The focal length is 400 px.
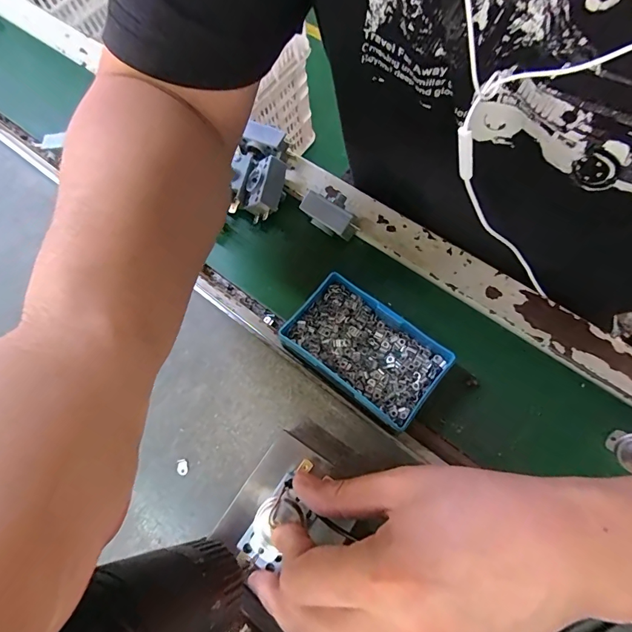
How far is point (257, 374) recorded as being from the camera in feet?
0.954

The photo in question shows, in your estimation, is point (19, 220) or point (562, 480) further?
point (19, 220)

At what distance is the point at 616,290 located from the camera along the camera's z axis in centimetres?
28.9

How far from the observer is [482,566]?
0.508 feet

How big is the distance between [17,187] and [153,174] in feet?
0.943

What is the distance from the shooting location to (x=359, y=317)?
0.321m

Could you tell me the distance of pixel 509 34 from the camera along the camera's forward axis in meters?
0.202

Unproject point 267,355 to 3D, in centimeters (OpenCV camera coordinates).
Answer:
(-3.5, 2.9, 29.7)

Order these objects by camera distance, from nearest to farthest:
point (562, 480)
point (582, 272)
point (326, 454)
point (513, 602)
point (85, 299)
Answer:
point (85, 299) → point (513, 602) → point (562, 480) → point (326, 454) → point (582, 272)

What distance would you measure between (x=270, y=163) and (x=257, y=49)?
0.403 feet

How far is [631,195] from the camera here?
0.227m

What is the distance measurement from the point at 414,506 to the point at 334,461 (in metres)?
0.095

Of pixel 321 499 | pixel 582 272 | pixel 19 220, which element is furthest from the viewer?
pixel 19 220

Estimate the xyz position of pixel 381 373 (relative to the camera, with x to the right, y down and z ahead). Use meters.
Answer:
(0.050, 0.044, 0.308)

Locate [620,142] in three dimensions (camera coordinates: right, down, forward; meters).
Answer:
(0.153, -0.087, 0.203)

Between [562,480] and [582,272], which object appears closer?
[562,480]

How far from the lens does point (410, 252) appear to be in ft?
1.132

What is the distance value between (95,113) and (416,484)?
9.65 inches

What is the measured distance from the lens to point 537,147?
0.800 ft

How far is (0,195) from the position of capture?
367mm

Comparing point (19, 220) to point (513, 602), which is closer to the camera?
point (513, 602)

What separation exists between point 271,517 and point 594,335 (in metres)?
0.271

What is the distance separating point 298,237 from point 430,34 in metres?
0.189
